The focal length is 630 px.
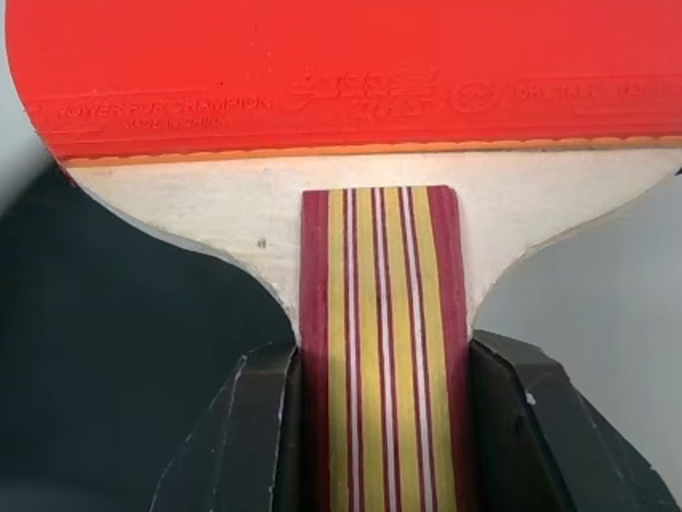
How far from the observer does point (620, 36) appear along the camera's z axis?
11.1cm

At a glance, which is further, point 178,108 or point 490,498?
point 178,108

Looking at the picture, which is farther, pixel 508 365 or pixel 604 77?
pixel 604 77

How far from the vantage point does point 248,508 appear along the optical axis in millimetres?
58

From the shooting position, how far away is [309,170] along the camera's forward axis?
0.347 feet

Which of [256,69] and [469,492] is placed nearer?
[469,492]

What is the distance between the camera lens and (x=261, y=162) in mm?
107

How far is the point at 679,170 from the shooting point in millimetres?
116

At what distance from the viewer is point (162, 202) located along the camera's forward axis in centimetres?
10.7

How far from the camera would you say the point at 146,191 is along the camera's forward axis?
0.107 metres

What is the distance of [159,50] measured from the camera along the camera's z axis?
110 mm

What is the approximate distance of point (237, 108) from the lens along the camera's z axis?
4.25 inches

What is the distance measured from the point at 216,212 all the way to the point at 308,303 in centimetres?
2.5

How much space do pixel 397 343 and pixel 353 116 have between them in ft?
0.134

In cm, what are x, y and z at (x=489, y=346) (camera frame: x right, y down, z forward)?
(2.0, 1.2, 8.6)

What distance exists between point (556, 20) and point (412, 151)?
3.4 cm

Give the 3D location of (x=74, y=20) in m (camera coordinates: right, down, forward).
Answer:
(-0.047, -0.042, 0.111)

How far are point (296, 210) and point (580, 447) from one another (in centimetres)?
5.7

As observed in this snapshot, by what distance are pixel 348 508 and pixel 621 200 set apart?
0.221 feet

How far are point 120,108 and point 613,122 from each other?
0.084m

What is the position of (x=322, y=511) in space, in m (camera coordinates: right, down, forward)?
(-0.002, 0.032, 0.078)
